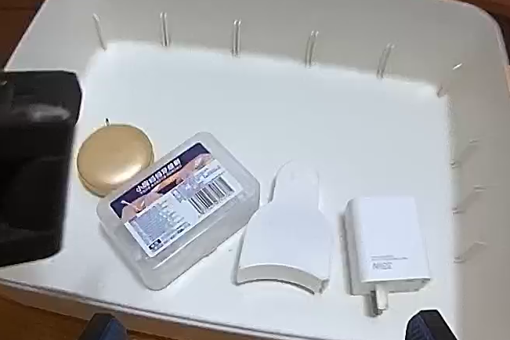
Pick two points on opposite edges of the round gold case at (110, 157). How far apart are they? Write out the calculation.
Physical size ≈ 5.3 cm
Edges: (80, 182), (143, 132)
Size in the image = √((143 - 80)² + (182 - 132)²) = 80 px
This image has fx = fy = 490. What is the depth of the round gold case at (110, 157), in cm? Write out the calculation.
Distance from the camera = focal length × physical size / size in the image = 490 × 5.3 / 80 = 32.5 cm
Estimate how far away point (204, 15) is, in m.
0.342
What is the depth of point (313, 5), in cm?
32.3
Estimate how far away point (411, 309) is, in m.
0.282
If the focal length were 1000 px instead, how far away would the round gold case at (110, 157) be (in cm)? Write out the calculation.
Distance from the camera = focal length × physical size / size in the image = 1000 × 5.3 / 80 = 66.2 cm
